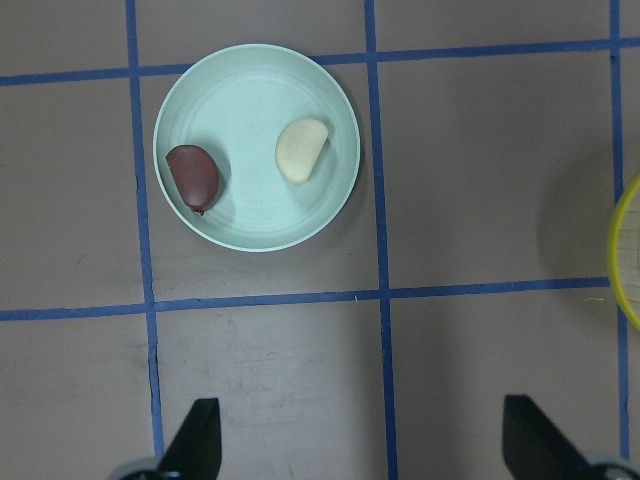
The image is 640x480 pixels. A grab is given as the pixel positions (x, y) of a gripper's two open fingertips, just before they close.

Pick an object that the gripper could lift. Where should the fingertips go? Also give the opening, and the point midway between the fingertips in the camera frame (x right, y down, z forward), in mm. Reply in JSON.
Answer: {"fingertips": [[269, 137], [327, 163]], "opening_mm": 64, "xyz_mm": [-26, -89, 463]}

